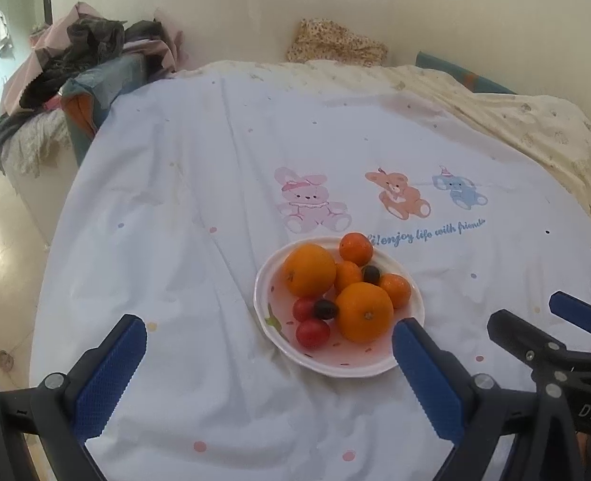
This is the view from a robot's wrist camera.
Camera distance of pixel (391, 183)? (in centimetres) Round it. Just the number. 52
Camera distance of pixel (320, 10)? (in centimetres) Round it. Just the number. 130
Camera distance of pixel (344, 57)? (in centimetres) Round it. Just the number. 147
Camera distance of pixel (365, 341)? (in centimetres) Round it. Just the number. 28
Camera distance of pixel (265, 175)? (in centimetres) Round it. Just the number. 50
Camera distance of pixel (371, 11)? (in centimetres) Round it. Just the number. 135
